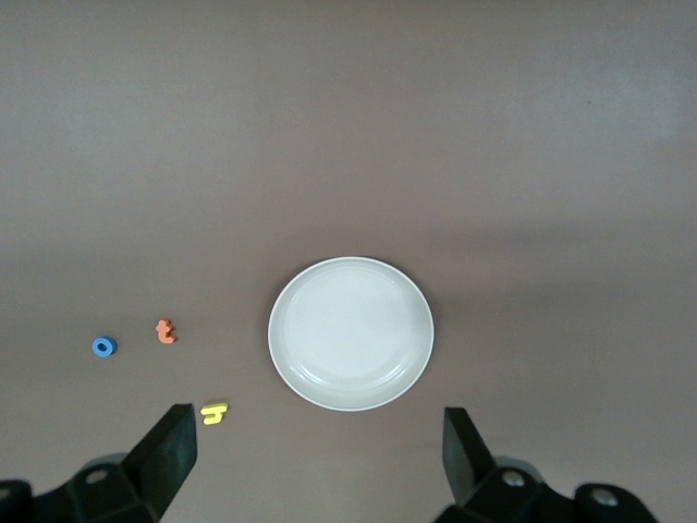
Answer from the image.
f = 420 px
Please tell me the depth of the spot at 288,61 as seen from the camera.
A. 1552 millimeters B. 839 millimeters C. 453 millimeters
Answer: C
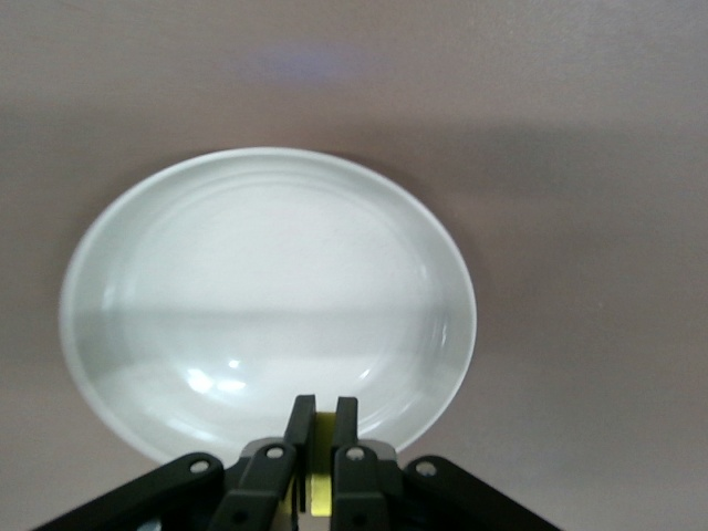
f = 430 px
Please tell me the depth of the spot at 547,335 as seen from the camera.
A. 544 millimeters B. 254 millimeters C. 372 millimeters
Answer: B
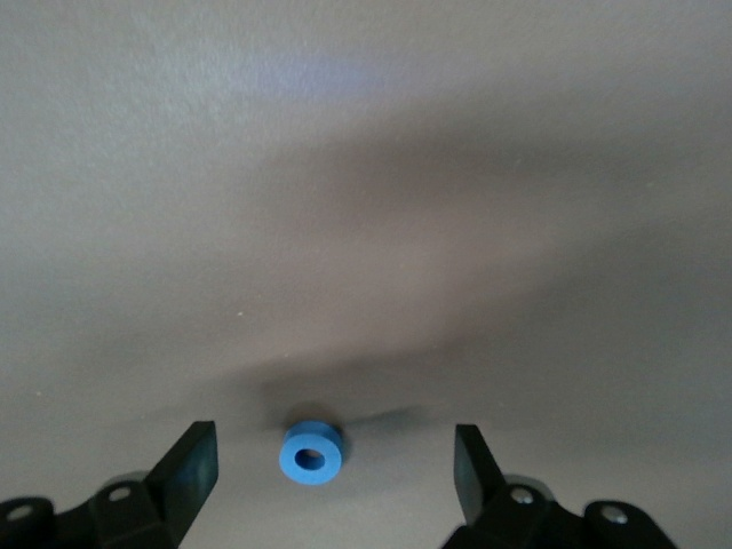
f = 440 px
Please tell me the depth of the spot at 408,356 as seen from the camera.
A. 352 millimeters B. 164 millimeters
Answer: B
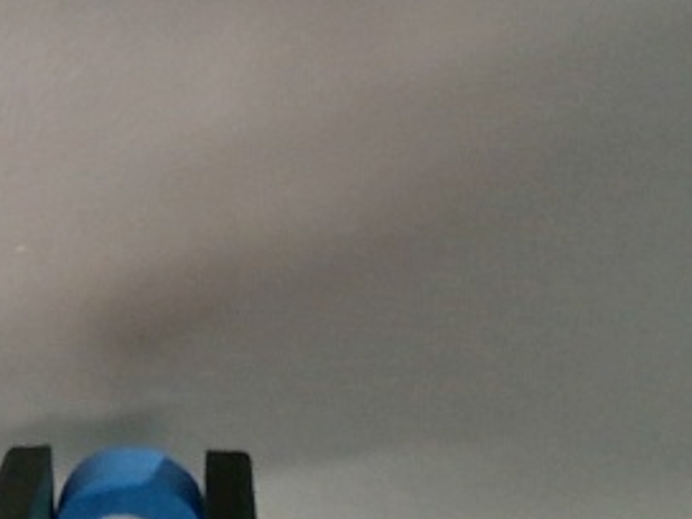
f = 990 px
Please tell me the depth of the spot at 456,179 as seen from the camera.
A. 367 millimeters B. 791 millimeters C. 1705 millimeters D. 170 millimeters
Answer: D
